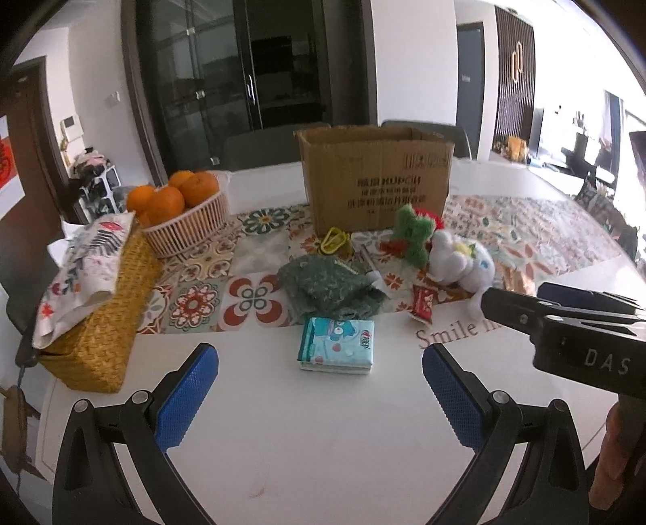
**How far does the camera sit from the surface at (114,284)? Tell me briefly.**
189 millimetres from the camera.

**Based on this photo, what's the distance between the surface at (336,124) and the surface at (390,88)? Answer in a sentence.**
I'd say 485 millimetres.

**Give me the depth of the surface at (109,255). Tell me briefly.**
Looks like 207 millimetres.

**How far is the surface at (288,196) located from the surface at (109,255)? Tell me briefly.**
Roughly 389 millimetres in a straight line.

